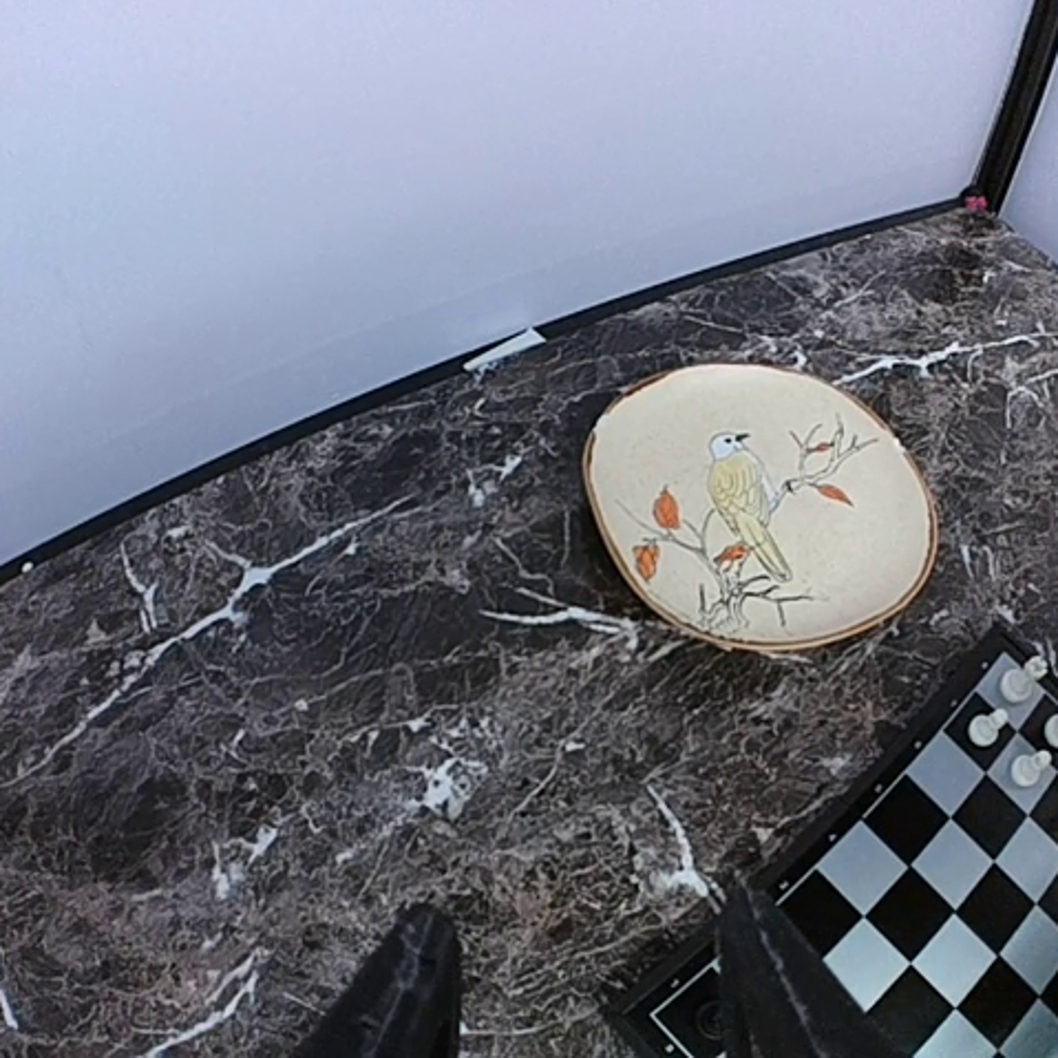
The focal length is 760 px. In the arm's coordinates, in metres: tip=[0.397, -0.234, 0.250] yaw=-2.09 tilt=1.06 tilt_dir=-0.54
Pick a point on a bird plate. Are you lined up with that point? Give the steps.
Bird plate: pixel (765, 515)
Where the gripper would land if lowered vertically: (569, 995)
Gap right in the image ≈ 0.110 m
Gap up in the image ≈ 0.243 m
Image right, in the arm's axes = (cos(yaw), sin(yaw)) = (cos(-2.09), sin(-2.09)) = (-0.496, -0.868)
Image up, in the arm's axes = (-sin(yaw), cos(yaw)) = (0.868, -0.496)
Move = gap right × image right + gap up × image up = 0.110 × (-0.496, -0.868) + 0.243 × (0.868, -0.496) = (0.156, -0.216) m
Goal = tip + move = (0.397, -0.234) + (0.156, -0.216) = (0.553, -0.450) m
Length of the move = √(0.156² + (-0.216)²) = 0.266 m
Lined up (within 0.02 m)? 0.266 ≥ 0.02, so no
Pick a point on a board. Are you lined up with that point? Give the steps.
Board: pixel (968, 915)
Where the gripper would land if lowered vertically: (569, 995)
Gap right in the image ≈ 0.179 m
Gap up in the image ≈ 0.017 m
Image right, in the arm's axes = (cos(yaw), sin(yaw)) = (cos(-2.09), sin(-2.09)) = (-0.496, -0.868)
Image up, in the arm's axes = (-sin(yaw), cos(yaw)) = (0.868, -0.496)
Move = gap right × image right + gap up × image up = 0.179 × (-0.496, -0.868) + 0.017 × (0.868, -0.496) = (-0.074, -0.164) m
Goal = tip + move = (0.397, -0.234) + (-0.074, -0.164) = (0.323, -0.398) m
Length of the move = √((-0.074)² + (-0.164)²) = 0.180 m
Lined up (within 0.02 m)? 0.180 ≥ 0.02, so no
